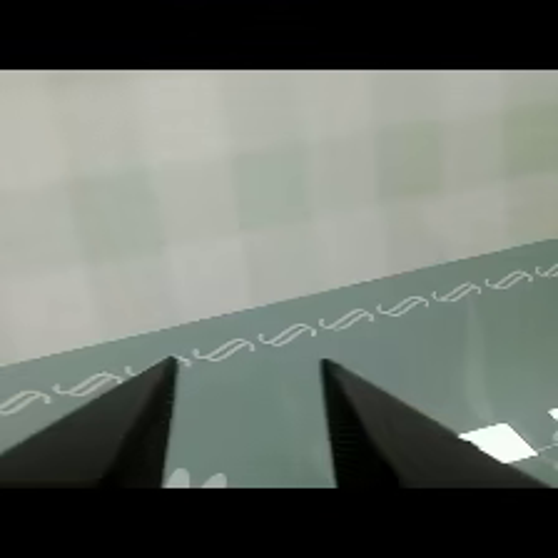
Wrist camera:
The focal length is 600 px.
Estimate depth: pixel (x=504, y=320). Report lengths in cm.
35.4
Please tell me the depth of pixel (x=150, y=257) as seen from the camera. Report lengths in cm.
29.1
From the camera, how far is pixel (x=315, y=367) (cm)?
32.5
